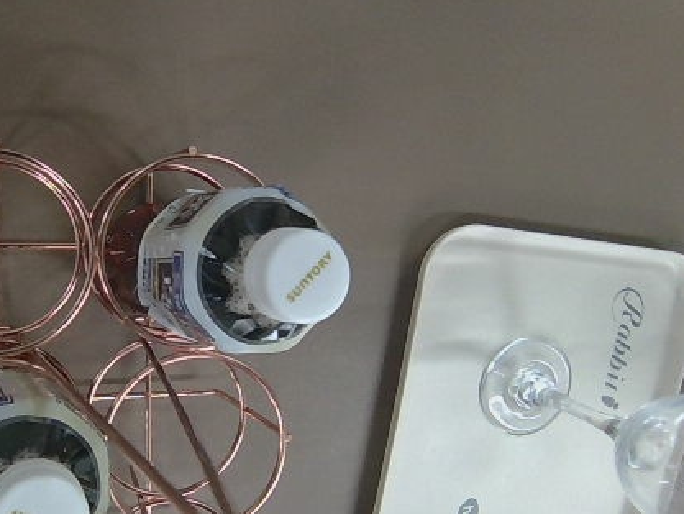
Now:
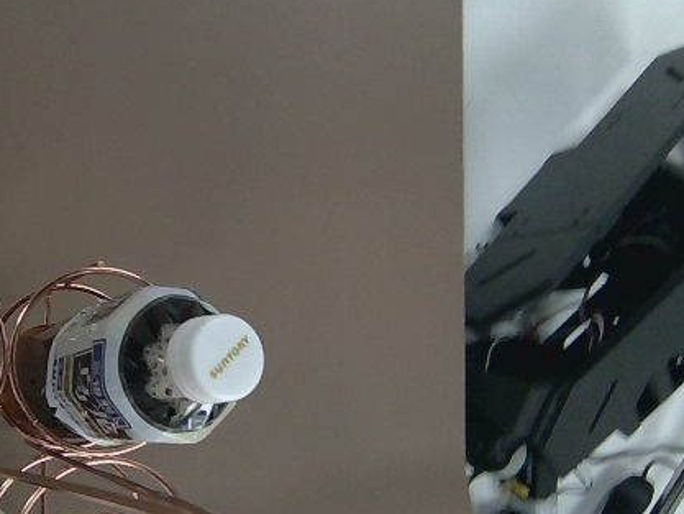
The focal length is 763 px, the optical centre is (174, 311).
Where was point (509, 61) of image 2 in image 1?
out of view
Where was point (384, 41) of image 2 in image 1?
out of view
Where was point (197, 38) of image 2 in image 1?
out of view
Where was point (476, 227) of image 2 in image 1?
out of view
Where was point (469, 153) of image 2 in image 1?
out of view
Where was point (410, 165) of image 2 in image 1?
out of view
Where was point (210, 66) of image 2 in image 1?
out of view
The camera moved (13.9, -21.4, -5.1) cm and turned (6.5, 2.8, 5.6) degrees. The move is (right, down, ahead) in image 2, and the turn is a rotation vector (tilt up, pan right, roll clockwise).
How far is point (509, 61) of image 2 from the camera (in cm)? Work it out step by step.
Match in image 1: out of view, so can't triangulate
Estimated depth ≈ 59.8 cm
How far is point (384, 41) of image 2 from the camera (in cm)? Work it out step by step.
Match in image 1: out of view, so can't triangulate
Estimated depth ≈ 56.5 cm
